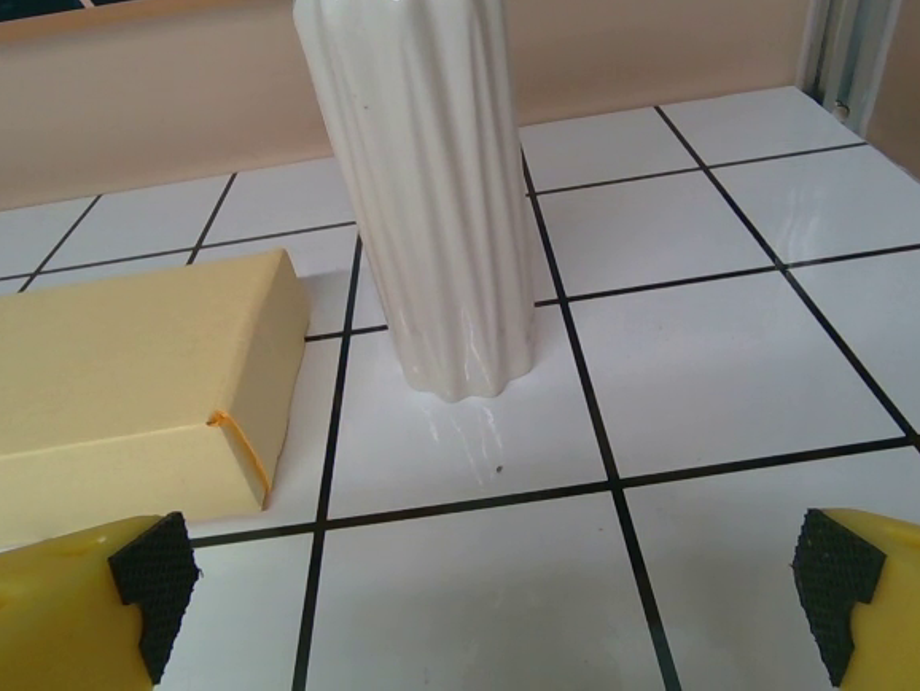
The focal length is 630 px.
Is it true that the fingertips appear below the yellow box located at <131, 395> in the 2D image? Yes.
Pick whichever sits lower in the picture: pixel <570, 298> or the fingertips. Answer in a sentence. In the picture, the fingertips appear lower than pixel <570, 298>.
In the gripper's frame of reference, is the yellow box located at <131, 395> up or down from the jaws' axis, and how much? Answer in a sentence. In the gripper's own frame, the vertical correction needed to align with the yellow box located at <131, 395> is 46 mm down.
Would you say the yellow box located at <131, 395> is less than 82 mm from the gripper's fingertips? No.
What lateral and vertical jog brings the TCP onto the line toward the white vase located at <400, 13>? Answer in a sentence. The planar move that aligns the end effector with the white vase is 22 mm to the left and 70 mm up.
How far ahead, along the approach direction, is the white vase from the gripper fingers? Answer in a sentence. Moving straight along its axis, the tool tip reaches the level of the white vase after 105 mm.
